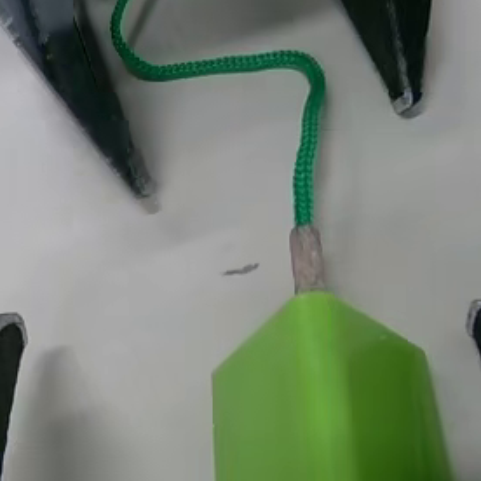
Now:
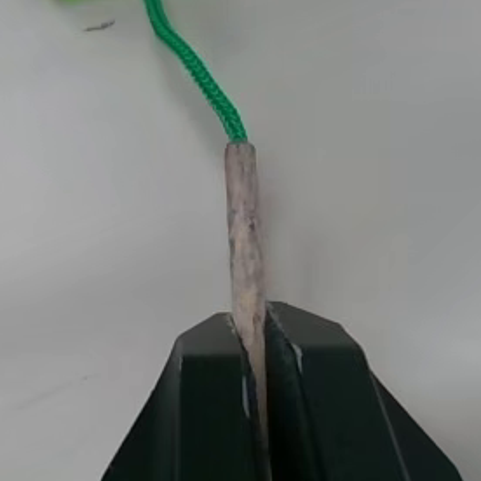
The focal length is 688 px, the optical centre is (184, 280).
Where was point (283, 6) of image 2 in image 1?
[461, 262]
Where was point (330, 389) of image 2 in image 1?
on the gripper
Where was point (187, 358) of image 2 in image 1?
on the gripper
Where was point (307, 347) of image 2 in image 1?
on the gripper
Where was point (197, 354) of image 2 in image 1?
on the gripper
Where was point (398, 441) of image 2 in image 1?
on the gripper
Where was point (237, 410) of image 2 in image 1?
on the gripper
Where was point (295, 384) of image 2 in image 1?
on the gripper
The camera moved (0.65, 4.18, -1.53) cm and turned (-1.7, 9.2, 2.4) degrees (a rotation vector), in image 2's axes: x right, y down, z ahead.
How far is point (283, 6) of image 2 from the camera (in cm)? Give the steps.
Match in image 1: (461, 262)
Lens distortion: small
With the camera's turn undone = (461, 262) rotated by (1.7, -9.2, -2.4) degrees = (338, 234)
Shift in y = 234 − 6 = 228 px
Pixels from centre = 234 − 280 = -46 px
Depth = (focal length × move down − pixels from centre × move ahead) / shift = (688 × 4.18 − (-46) × (-1.53)) / 228 = (2875.84 − 70.38) / 228 = 2805.46 / 228 = 12.3 cm
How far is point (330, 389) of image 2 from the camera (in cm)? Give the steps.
Match in image 1: it moves with the camera, so can't triangulate
Depth ≈ 7.1 cm
